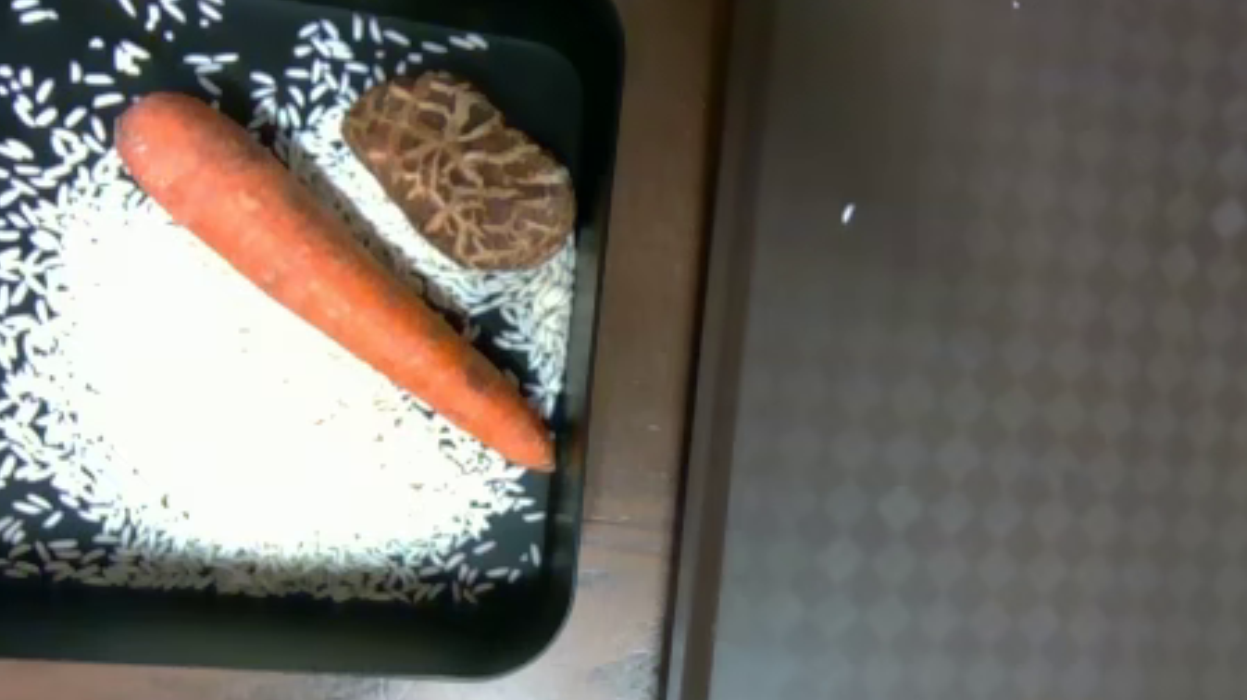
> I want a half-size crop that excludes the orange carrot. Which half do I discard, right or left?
left
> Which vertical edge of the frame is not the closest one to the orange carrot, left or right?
right
